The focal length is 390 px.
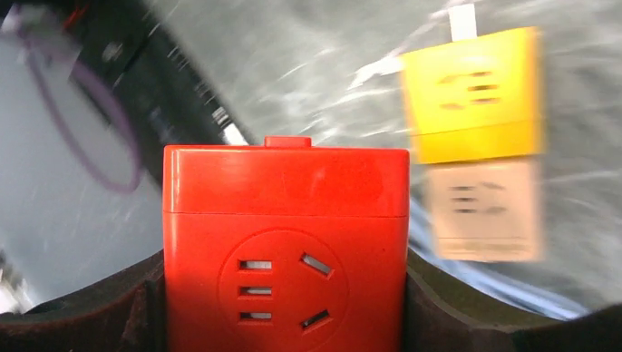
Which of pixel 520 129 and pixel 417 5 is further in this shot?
pixel 417 5

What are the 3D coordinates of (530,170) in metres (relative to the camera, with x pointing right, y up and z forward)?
(0.111, 0.003, 0.199)

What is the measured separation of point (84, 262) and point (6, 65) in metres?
0.251

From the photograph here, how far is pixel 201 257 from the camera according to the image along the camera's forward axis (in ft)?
0.298

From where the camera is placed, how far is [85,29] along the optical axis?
1.205 ft

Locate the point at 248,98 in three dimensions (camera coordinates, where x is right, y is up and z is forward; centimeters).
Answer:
(-5.0, 6.3, 32.1)

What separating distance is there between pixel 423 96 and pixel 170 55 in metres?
0.233

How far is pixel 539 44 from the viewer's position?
0.225 metres

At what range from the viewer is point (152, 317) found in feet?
0.282

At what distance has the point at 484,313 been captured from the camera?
6.7cm

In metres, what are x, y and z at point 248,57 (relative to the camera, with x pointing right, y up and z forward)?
(-0.049, 0.092, 0.309)

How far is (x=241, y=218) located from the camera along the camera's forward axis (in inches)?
3.55

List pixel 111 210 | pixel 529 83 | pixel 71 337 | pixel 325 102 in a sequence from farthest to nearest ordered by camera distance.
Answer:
pixel 111 210 > pixel 325 102 > pixel 529 83 > pixel 71 337

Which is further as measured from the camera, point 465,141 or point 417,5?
point 417,5

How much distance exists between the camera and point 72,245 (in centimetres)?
50.3

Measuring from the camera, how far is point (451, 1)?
23.8 centimetres

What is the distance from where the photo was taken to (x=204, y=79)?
33.3cm

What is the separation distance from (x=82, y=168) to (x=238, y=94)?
0.236m

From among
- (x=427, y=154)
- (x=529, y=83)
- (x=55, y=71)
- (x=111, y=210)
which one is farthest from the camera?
(x=111, y=210)

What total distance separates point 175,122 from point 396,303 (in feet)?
1.029

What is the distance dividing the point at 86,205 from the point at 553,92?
477mm

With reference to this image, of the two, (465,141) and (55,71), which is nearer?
(465,141)

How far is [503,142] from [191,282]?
16.3 cm
